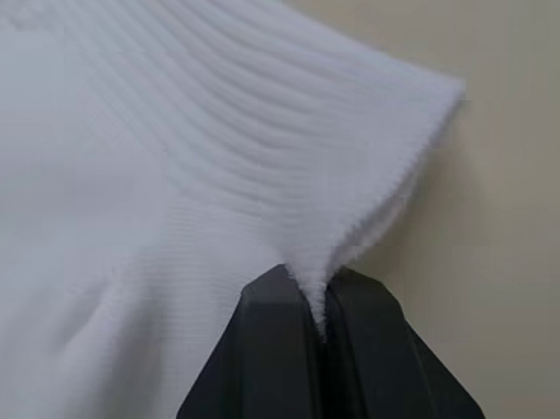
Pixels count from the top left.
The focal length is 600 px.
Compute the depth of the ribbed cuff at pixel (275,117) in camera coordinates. 11 centimeters.
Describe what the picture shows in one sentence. A dark two-jawed gripper pinches the edge of a white knitted fabric item with a ribbed section, against a plain beige surface.
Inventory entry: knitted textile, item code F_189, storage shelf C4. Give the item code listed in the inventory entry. F_189
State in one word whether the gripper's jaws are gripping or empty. Gripping
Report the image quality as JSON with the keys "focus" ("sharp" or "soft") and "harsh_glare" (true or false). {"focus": "soft", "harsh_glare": false}
